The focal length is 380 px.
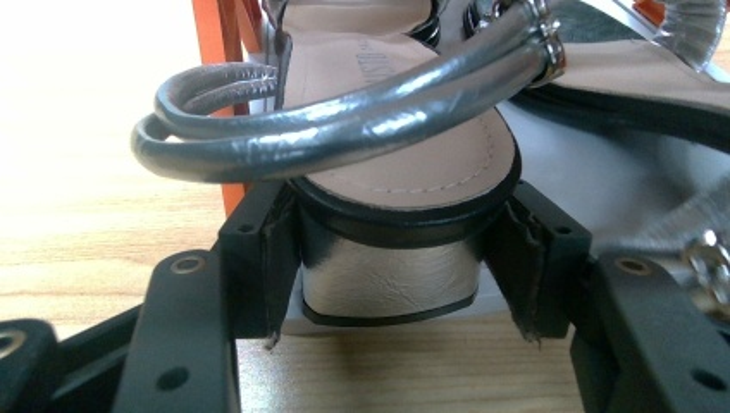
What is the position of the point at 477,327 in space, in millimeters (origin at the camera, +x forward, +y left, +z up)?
(117, -35, -38)

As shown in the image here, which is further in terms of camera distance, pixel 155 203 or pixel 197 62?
pixel 197 62

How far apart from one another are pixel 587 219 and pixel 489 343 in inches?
2.13

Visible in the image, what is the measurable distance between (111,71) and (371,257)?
196 millimetres

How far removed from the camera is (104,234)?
0.133 m

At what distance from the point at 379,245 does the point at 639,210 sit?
0.359 ft

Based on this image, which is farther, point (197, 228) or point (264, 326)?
point (197, 228)

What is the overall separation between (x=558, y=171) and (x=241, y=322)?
0.402ft

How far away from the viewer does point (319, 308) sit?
8.7cm

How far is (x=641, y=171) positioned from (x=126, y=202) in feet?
0.641

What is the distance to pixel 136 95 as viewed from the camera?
7.08 inches

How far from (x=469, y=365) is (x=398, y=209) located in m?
0.071

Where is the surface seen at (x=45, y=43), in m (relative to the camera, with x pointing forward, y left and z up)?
(0.204, 0.175, 0.089)

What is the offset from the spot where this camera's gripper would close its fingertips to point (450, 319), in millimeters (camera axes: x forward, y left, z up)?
(10, -22, -40)

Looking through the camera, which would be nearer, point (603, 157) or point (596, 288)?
point (596, 288)

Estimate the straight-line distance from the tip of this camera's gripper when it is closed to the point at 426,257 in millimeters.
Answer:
41

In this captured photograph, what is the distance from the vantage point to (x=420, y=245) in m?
0.066

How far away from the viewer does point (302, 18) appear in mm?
174

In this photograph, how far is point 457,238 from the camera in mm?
68

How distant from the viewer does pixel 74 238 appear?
0.132m

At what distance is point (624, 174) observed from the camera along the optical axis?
5.42 inches

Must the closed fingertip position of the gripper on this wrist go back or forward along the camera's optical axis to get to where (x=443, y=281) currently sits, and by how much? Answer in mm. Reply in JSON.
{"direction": "back", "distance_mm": 29}

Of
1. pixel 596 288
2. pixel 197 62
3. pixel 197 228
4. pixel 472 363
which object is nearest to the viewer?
pixel 596 288

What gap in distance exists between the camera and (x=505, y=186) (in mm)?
68

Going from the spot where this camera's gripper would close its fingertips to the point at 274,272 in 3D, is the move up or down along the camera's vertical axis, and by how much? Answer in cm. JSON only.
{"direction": "down", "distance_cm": 1.8}

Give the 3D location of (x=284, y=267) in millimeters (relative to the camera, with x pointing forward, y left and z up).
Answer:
(81, 17, -13)

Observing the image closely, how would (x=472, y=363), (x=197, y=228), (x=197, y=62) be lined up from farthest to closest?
(x=197, y=62), (x=197, y=228), (x=472, y=363)
